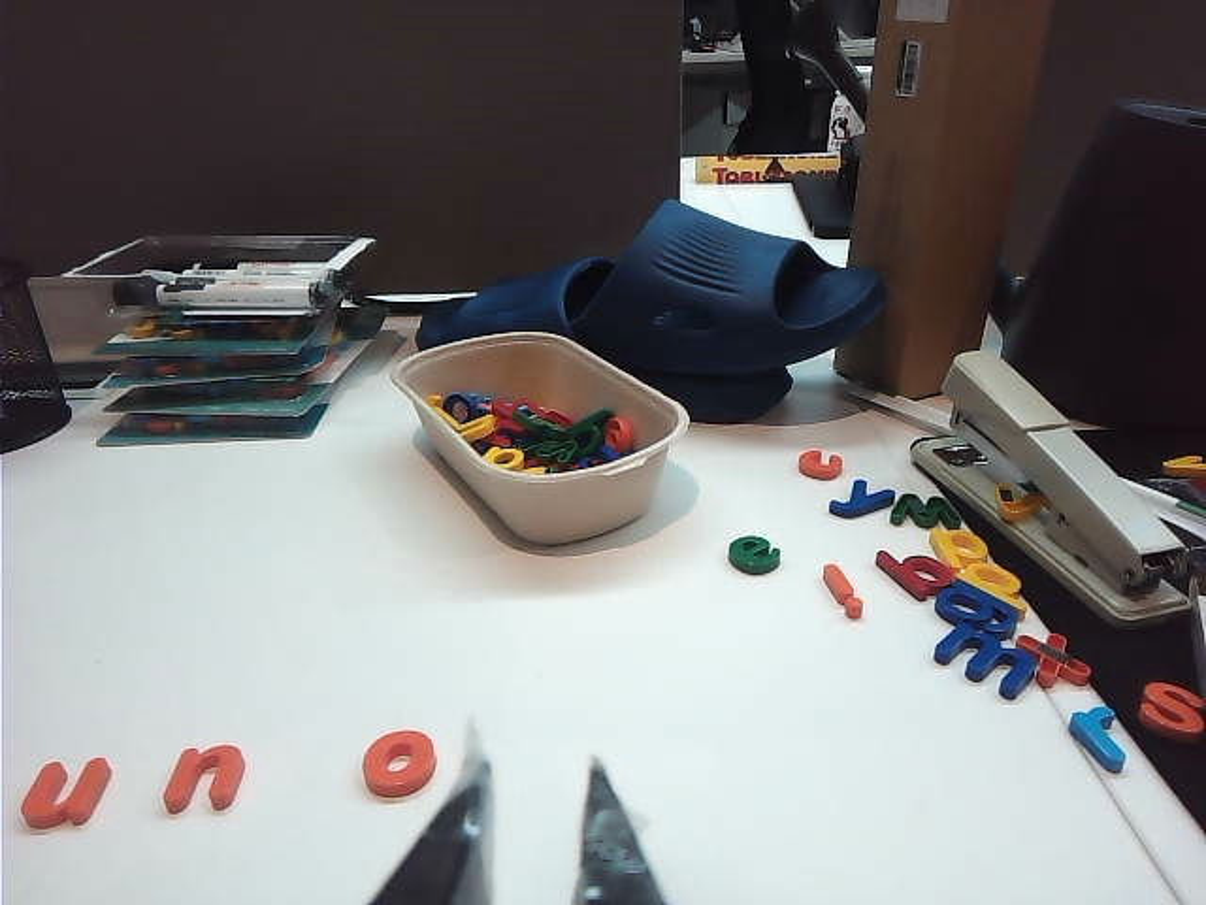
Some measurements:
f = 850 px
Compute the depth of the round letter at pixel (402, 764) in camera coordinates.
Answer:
The range from the camera to the round letter at pixel (402, 764) is 301 millimeters.
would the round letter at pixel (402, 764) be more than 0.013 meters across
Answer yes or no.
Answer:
yes
